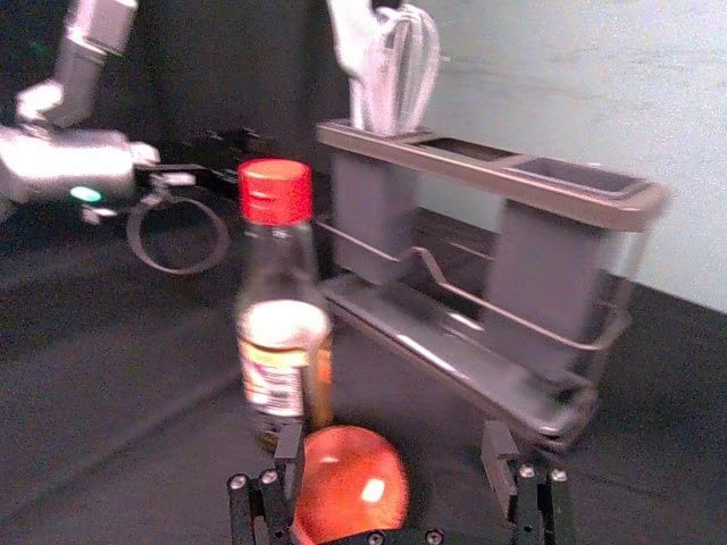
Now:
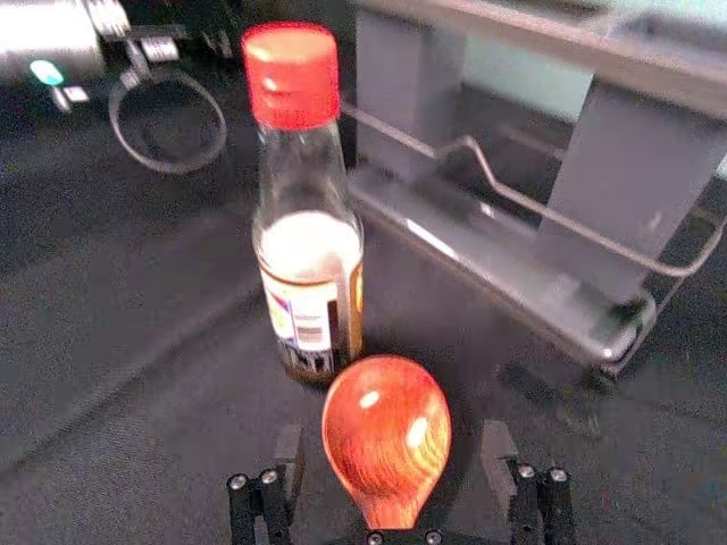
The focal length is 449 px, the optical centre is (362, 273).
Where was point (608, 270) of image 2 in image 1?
[537, 352]
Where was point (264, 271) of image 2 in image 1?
[245, 343]
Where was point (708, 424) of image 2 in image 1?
[643, 496]
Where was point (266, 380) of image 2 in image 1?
[241, 452]
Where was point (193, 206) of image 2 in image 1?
[192, 304]
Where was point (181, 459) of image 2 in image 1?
[155, 520]
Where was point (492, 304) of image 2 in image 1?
[450, 390]
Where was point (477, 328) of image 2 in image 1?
[435, 410]
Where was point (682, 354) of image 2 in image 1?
[619, 435]
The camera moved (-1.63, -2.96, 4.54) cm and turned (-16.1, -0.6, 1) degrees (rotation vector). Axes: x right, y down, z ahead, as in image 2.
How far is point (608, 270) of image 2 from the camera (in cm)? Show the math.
In image 1: (537, 352)
Lens distortion: small
Corrected for the turn = (537, 352) rotated by (16.1, 0.6, -1) degrees = (541, 222)
Disparity in x = 541 − 608 = -67 px
Pixels from centre = 541 − 362 = 179 px
Depth = (focal length × move right − pixels from centre × move ahead) / disparity = (449 × (-1.63) − 179 × 4.54) / (-67) = (-731.87 − 812.66) / (-67) = -1544.53 / (-67) = 23.1 cm
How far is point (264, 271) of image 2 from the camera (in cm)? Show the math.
In image 1: (245, 343)
Lens distortion: small
Corrected for the turn = (245, 343) rotated by (16.1, 0.6, -1) degrees = (251, 218)
Disparity in y = 218 − 271 = -53 px
Pixels from centre = 218 − 273 = -55 px
Depth = (focal length × move down − pixels from centre × move ahead) / disparity = (449 × (-2.96) − (-55) × 4.54) / (-53) = (-1329.04 − (-249.7)) / (-53) = -1079.34 / (-53) = 20.4 cm
